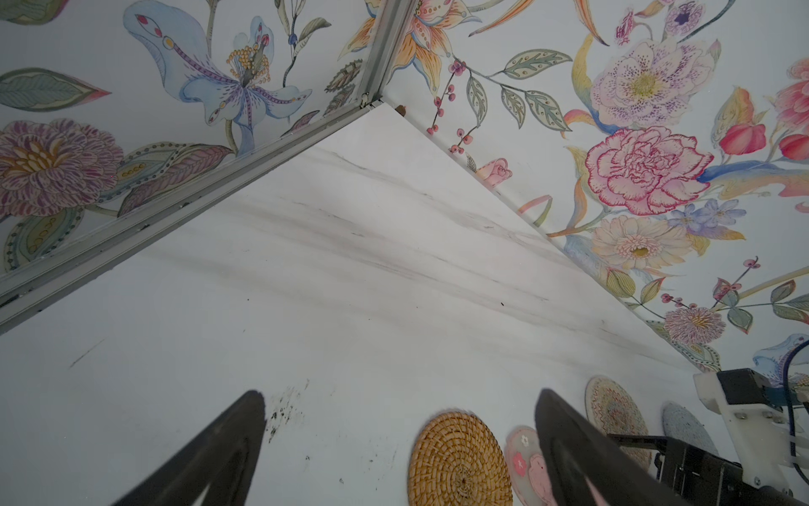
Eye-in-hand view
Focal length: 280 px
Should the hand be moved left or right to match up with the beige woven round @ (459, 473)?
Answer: right
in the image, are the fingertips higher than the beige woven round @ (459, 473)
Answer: yes
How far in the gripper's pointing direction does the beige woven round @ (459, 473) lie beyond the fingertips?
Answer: 80 millimeters
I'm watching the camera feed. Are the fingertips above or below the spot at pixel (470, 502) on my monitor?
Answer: above
